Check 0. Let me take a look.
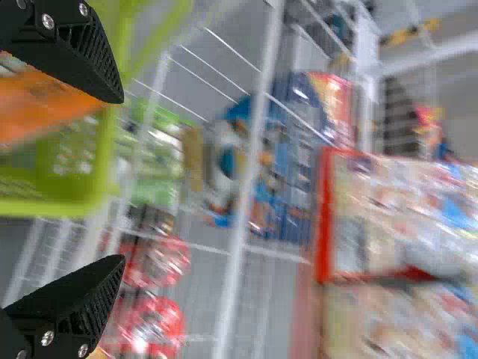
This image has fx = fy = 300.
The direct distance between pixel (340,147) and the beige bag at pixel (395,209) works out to 15.6 cm.
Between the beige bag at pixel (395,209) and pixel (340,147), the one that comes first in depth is the beige bag at pixel (395,209).
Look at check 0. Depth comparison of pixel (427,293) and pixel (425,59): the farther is pixel (425,59).
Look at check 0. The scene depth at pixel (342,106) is 47.3 cm.
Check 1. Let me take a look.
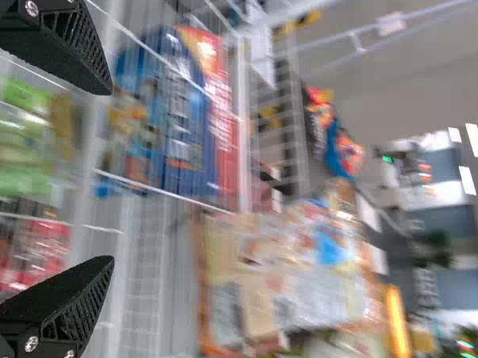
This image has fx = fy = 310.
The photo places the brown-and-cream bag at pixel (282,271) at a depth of 31.7 cm.
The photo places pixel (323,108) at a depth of 151.4 cm.
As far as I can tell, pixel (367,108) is 184.5 cm from the camera.
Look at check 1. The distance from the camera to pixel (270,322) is 30.9 cm.
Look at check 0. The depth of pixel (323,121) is 45.1 cm.
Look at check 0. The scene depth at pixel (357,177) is 35.2 cm.
